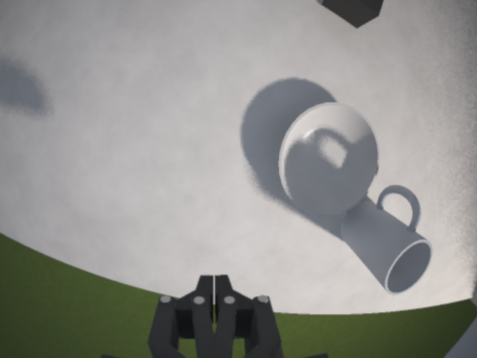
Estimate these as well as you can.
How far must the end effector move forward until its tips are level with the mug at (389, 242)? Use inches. Around 2.2 inches to go.
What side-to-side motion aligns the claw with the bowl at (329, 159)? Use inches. 5.1 inches right or so.
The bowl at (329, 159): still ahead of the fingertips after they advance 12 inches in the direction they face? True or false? false
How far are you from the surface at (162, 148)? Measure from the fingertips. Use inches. I estimate 6.8 inches.
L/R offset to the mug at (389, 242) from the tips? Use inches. Should be 6.6 inches right.
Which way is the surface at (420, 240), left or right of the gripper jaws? Right!
